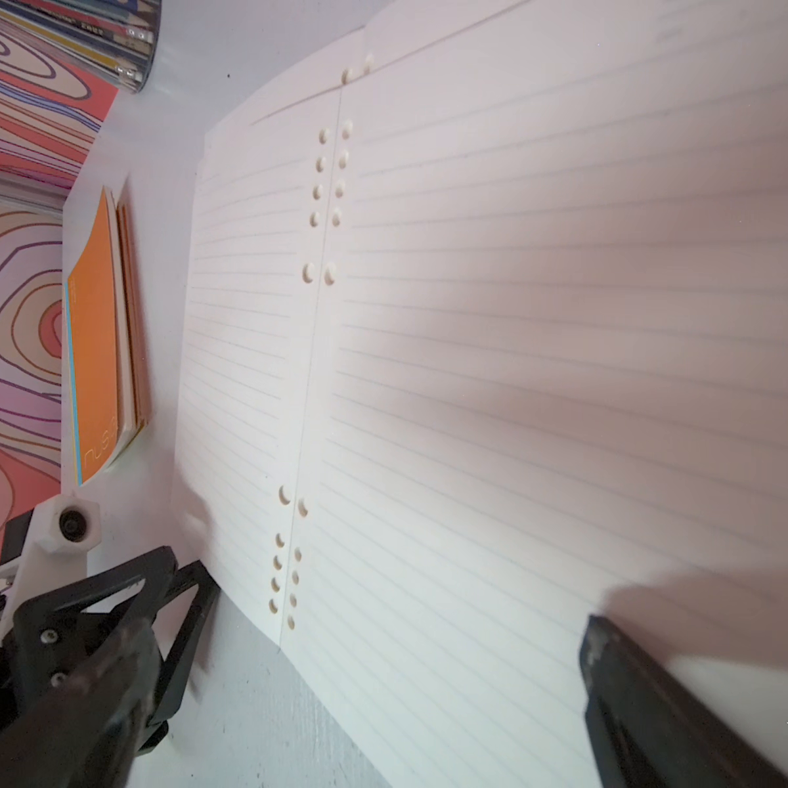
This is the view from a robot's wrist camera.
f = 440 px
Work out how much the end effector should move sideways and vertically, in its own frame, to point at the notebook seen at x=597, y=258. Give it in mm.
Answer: right 49mm, up 69mm
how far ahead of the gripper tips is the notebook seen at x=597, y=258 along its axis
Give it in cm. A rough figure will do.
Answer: about 4cm
